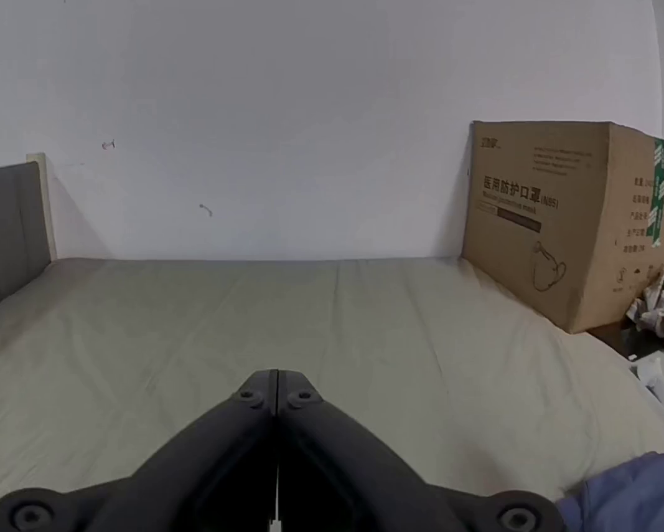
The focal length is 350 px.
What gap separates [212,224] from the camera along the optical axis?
1105 mm

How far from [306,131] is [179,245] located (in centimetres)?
56.8

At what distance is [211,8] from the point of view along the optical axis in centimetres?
85.7

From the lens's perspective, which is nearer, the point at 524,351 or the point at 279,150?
the point at 524,351

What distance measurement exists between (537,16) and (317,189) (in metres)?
1.16

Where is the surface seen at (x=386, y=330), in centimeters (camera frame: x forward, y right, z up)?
(77.1, 12.2, -14.2)

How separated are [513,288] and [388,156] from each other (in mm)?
583

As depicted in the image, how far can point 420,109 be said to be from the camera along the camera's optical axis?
109.1 cm

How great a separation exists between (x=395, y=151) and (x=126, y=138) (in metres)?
0.90

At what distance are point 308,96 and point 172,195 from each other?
54.7 centimetres

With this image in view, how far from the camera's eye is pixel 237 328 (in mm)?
732

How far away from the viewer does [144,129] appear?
0.95 metres

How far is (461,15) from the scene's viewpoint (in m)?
0.99

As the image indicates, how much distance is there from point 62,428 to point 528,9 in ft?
5.99

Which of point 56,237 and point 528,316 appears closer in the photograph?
point 528,316

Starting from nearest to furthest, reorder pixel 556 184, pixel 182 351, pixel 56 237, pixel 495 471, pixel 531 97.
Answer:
pixel 495 471, pixel 182 351, pixel 556 184, pixel 56 237, pixel 531 97

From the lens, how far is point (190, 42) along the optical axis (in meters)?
0.88

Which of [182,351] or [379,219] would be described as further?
[379,219]

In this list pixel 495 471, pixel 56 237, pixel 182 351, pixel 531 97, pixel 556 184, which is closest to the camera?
pixel 495 471

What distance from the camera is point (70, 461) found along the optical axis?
33.8 cm

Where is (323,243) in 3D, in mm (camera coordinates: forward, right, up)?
(1196, -29, 74)

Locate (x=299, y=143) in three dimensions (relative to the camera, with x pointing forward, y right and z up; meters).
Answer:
(1.065, -0.097, 0.386)

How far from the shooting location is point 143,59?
2.859ft
